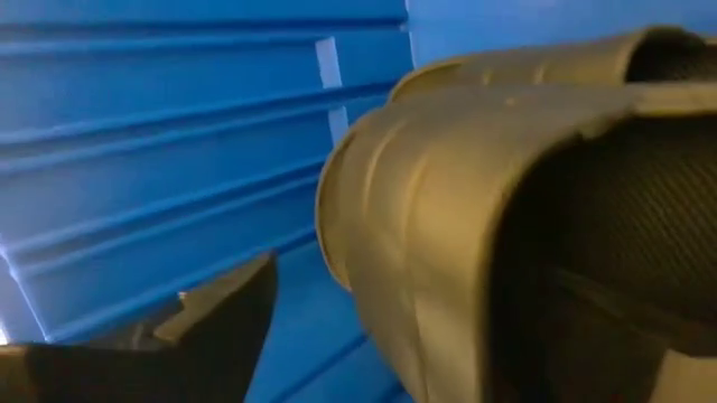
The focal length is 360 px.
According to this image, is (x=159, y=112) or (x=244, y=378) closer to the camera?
(x=244, y=378)

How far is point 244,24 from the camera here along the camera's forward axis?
0.139 metres

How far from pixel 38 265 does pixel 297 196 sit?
90 millimetres

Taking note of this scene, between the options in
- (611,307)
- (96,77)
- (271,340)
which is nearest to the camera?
(611,307)

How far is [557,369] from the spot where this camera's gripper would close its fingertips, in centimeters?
4.8

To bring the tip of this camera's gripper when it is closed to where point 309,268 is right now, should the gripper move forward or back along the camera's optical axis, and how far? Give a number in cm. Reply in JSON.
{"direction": "forward", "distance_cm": 5.6}

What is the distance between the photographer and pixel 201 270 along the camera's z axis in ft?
0.460

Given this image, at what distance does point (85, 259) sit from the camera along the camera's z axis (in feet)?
0.388

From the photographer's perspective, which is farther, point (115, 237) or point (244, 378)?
point (115, 237)

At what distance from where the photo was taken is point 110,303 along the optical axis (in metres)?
0.124

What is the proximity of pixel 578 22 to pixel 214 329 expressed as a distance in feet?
0.529

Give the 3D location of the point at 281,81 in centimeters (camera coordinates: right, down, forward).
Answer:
(-3.3, -5.2, 15.2)

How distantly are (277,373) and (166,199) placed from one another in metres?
0.081

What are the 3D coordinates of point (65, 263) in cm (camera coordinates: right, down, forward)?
(-9.5, 1.9, 11.5)

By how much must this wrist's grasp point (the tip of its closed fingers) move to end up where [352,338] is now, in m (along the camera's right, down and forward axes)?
(-0.014, 0.043, 0.058)

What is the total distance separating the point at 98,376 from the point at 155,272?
0.325 feet

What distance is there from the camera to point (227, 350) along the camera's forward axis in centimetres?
7.4

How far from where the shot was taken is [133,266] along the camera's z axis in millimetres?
127

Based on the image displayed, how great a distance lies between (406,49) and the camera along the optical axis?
189mm

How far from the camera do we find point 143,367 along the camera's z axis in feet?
0.164

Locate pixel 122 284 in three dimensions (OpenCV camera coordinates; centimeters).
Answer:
(-8.3, 2.8, 12.5)

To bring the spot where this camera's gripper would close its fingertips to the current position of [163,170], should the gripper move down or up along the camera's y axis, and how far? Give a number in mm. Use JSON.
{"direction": "up", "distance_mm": 31}

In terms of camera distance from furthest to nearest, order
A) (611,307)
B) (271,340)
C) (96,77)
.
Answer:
(271,340) > (96,77) > (611,307)

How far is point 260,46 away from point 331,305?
11.5 cm

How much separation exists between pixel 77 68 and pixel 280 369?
0.128 meters

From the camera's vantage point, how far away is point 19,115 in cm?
10.4
